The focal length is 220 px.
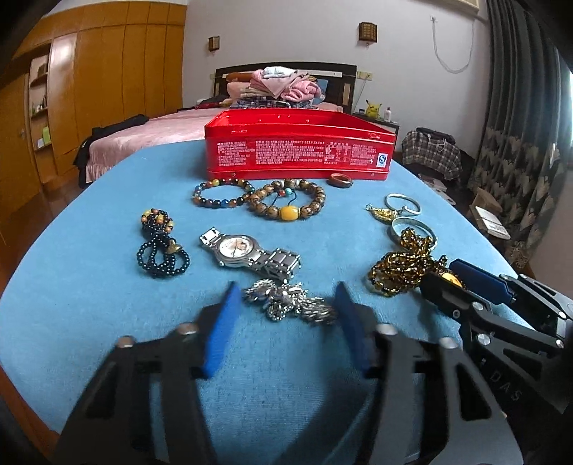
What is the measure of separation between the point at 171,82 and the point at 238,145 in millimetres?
3788

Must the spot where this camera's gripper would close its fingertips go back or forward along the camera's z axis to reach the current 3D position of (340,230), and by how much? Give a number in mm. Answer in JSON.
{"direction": "forward", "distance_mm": 48}

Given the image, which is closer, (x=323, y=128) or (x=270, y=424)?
(x=270, y=424)

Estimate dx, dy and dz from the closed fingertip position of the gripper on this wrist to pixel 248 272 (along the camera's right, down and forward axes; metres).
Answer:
(-0.025, -0.011, 0.007)

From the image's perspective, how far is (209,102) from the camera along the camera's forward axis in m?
2.137

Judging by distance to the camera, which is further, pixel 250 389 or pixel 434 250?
pixel 434 250

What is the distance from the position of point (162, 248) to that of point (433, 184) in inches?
84.68

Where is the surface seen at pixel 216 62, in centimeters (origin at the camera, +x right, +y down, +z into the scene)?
(-102.9, -250.4, 233.0)

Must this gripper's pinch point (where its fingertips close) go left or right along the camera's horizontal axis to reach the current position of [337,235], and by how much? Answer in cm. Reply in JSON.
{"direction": "right", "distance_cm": 3.9}

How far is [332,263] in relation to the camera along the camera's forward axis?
5.79 inches

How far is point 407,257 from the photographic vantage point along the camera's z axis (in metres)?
0.132

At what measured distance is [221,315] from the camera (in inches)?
3.41

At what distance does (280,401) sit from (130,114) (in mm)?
3588

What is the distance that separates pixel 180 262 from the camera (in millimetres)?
140

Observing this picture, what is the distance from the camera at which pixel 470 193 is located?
1.627 metres

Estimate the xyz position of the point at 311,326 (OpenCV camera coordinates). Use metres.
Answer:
(0.012, 0.048, 0.108)

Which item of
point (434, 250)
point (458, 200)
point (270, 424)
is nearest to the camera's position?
point (270, 424)

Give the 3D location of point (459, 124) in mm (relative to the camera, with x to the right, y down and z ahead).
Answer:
(1801, -1167, 1566)

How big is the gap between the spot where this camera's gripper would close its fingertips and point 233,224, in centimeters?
7.9

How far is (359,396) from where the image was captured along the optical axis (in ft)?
0.250

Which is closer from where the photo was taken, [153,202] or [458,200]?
[153,202]

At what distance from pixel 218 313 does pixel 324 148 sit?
0.716ft

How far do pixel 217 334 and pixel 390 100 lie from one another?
2528 millimetres

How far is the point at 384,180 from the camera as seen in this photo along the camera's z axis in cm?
28.3

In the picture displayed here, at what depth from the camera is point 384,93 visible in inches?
71.12

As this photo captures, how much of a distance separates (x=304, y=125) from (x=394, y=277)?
0.183 meters

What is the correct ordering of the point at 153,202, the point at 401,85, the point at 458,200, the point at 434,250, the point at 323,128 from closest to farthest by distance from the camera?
the point at 434,250, the point at 153,202, the point at 323,128, the point at 458,200, the point at 401,85
